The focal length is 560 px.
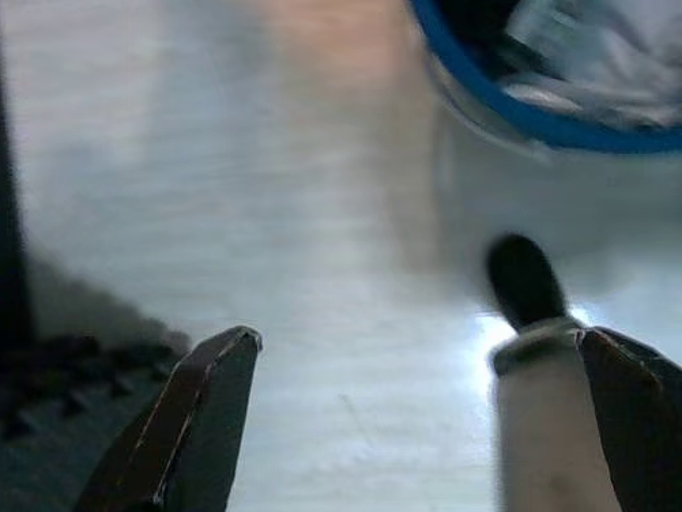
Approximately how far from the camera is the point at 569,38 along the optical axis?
1.419 feet

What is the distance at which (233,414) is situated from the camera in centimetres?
9.9

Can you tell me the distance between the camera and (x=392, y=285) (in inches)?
25.03

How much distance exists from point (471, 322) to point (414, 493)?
22.3 cm

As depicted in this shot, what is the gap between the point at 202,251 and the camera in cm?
68.6

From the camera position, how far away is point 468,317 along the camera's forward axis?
24.54 inches

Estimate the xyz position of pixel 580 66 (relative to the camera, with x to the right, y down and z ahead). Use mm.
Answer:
(193, -153, 432)

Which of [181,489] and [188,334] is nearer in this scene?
[181,489]

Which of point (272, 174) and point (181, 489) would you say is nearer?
point (181, 489)

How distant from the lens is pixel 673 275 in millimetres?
565

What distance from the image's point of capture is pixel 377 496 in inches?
26.62

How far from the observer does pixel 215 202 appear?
674 millimetres

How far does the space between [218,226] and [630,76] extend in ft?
1.53

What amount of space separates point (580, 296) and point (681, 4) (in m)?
0.30

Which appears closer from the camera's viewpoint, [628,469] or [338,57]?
[628,469]

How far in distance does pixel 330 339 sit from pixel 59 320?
1.242ft

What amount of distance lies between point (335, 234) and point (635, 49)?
0.35 meters

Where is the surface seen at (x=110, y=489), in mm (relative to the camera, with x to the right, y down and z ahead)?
(-28, 28, 70)

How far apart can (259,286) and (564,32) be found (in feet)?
1.39

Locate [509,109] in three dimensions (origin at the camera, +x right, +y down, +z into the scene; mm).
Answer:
(108, -94, 349)

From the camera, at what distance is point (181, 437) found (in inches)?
2.99
